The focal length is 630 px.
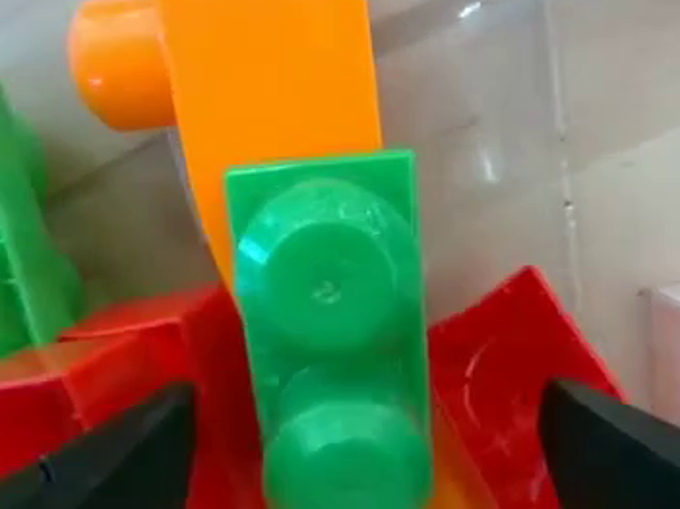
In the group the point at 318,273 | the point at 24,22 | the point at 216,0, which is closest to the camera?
the point at 318,273

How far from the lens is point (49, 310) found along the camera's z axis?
0.126 m

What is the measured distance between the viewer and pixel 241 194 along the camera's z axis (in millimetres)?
99

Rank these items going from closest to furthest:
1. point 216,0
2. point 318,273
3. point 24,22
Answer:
point 318,273 → point 216,0 → point 24,22

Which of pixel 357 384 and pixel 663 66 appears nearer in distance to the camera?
pixel 357 384

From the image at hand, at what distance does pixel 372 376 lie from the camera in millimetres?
95

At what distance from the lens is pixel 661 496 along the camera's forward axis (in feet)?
0.245

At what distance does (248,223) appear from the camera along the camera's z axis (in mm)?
99

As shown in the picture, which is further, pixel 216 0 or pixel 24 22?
pixel 24 22

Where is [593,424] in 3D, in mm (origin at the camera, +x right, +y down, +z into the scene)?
(36, 24, 89)

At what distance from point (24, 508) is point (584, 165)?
14.1 cm

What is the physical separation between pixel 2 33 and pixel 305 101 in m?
0.085

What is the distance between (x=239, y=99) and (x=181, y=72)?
0.038 feet

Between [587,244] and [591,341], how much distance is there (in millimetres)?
26

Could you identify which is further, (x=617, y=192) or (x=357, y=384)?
(x=617, y=192)

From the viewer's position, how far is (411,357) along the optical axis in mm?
96

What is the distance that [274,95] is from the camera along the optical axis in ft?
0.375

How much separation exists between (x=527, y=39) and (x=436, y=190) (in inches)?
1.59

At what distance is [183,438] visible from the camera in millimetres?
95

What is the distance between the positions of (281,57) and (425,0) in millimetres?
52

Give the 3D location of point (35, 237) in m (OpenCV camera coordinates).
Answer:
(-0.063, -0.004, 0.128)

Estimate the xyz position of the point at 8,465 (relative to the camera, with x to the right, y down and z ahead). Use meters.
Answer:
(-0.058, 0.037, 0.106)

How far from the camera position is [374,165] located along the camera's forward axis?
3.89 inches
